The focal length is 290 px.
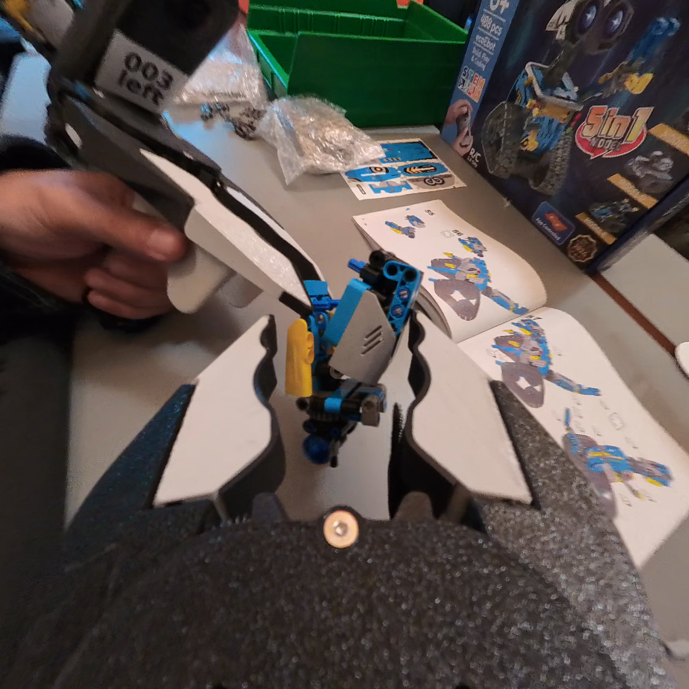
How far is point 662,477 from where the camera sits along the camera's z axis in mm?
219

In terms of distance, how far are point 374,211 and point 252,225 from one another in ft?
0.70

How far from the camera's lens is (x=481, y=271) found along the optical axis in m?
0.28

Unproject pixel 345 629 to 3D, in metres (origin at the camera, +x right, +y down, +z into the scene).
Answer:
(0.000, 0.040, 0.041)

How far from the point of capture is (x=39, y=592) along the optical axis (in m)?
0.13

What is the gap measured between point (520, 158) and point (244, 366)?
1.435 feet

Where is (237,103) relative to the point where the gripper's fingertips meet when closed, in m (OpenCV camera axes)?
(-0.156, -0.338, 0.271)

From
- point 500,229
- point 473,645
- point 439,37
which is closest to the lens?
point 473,645

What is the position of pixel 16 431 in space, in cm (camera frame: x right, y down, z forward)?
(-18.0, 4.8, 15.9)

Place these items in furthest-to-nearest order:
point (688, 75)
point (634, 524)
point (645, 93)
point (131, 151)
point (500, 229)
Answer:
point (500, 229), point (645, 93), point (688, 75), point (634, 524), point (131, 151)

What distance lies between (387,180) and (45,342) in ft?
1.26

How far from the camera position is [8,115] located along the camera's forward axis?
33.6 cm

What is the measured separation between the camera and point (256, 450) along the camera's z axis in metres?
0.07

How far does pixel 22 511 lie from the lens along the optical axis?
14.4 cm

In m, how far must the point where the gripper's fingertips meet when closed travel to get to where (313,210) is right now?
0.23

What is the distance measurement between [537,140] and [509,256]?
16.0 cm

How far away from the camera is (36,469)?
15.5 cm

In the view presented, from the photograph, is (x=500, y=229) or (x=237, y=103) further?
(x=237, y=103)

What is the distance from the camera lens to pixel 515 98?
34.4 cm

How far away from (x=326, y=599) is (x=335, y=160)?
0.39 metres

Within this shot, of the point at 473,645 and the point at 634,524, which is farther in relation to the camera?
the point at 634,524

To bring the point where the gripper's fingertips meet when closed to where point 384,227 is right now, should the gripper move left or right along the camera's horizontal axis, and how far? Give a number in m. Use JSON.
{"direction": "right", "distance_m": 0.045}

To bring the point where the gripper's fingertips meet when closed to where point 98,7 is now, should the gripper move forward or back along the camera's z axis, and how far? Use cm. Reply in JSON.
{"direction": "back", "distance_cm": 2.1}

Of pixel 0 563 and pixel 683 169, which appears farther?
pixel 683 169

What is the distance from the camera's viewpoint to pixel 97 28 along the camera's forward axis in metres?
0.13

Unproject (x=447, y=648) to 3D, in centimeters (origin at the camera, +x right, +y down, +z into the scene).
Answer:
(1.4, 4.1, 3.9)

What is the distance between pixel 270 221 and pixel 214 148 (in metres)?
0.28
